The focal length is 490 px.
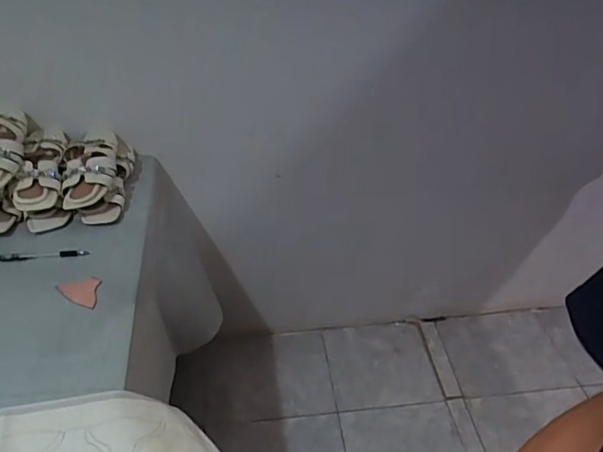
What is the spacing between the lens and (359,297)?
1660 millimetres

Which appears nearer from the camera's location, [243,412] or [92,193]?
[92,193]

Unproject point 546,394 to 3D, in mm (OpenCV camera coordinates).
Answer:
(795, 548, 1582)

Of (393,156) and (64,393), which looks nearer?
(64,393)

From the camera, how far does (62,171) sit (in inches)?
39.82

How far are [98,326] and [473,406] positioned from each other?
124.9cm

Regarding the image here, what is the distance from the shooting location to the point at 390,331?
5.847 feet

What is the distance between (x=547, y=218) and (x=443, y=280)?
1.296 ft

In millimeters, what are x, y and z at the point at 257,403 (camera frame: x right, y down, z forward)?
(-145, 584, 1607)

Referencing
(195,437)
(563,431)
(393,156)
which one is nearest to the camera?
(563,431)

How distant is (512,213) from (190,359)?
1105mm

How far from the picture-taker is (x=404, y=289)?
170.1cm

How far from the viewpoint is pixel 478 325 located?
181.0cm

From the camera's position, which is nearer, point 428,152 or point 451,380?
point 428,152

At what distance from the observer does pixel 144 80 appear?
2.864ft

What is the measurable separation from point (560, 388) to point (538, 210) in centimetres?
59.1

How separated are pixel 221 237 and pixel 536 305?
4.169ft

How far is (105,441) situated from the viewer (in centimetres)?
64.8

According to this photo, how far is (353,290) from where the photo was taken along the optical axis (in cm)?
162.8

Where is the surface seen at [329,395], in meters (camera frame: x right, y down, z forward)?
(0.088, 0.532, 1.530)

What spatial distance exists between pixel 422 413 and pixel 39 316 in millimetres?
1178

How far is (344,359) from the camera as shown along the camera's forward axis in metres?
1.641

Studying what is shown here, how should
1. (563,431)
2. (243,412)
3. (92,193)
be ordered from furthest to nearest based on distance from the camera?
(243,412)
(92,193)
(563,431)
